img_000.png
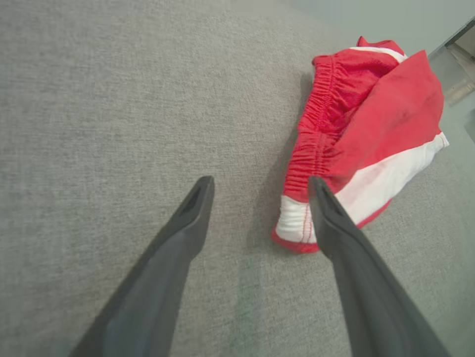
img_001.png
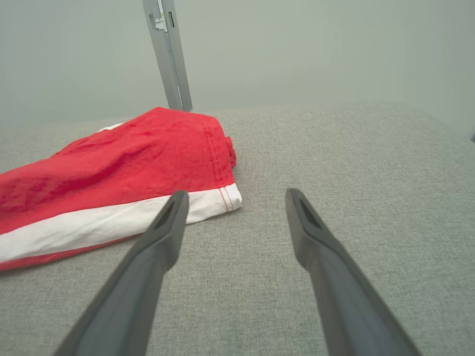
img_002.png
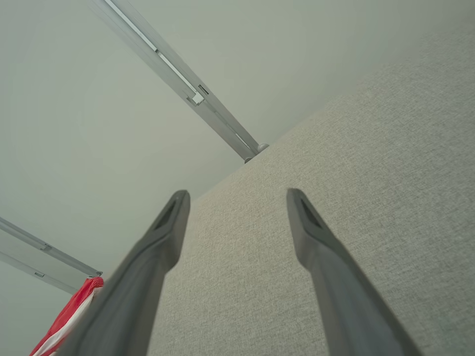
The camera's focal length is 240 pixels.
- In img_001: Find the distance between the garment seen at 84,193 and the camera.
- Approx. 21.0 centimetres.
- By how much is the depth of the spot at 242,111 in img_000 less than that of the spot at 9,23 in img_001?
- 35.6 centimetres.
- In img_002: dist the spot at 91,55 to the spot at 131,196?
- Approx. 44.5 centimetres.
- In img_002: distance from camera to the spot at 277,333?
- Approx. 20.2 centimetres.
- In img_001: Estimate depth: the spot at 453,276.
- Approx. 18.0 centimetres.
